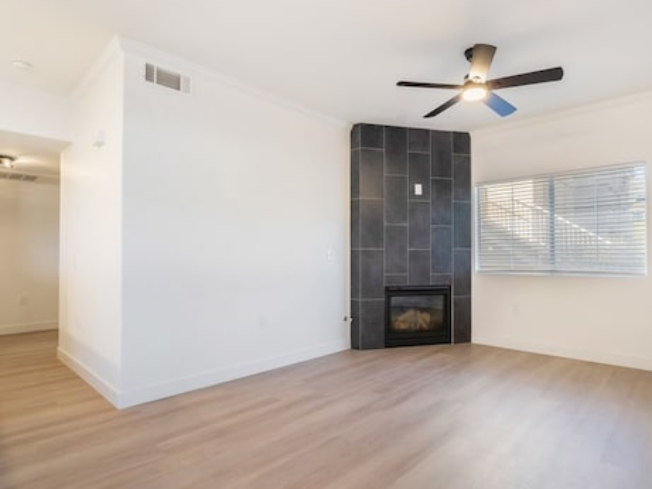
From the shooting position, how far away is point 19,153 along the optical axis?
4.85 m

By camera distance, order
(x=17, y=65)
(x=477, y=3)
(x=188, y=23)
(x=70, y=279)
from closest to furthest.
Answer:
(x=477, y=3) → (x=188, y=23) → (x=17, y=65) → (x=70, y=279)

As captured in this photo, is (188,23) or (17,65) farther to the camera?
(17,65)

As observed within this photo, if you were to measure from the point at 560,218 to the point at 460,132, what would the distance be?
1739 millimetres

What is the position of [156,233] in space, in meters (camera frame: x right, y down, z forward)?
(-1.38, -0.08, 3.25)

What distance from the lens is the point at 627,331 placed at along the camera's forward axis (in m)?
3.64

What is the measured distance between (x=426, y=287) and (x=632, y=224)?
92.4 inches

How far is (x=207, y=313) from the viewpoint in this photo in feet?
11.6

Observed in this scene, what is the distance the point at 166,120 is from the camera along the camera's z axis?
3331mm

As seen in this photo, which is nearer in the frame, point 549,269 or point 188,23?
point 188,23

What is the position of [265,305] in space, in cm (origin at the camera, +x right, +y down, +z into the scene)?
(-60, 64, 395)

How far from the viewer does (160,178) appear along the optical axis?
10.8 ft

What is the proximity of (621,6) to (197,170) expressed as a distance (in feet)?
11.3

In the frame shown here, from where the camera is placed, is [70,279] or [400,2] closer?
[400,2]

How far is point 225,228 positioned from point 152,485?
7.09ft

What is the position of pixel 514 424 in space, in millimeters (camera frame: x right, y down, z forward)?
(1319, 1258, 2470)

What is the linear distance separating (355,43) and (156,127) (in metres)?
1.77

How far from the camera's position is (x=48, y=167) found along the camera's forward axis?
5611 mm

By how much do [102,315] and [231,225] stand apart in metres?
1.32

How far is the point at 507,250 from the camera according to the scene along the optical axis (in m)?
4.50

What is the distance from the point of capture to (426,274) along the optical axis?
15.8ft

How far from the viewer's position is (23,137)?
4.14m

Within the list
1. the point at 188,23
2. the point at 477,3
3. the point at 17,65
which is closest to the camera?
the point at 477,3
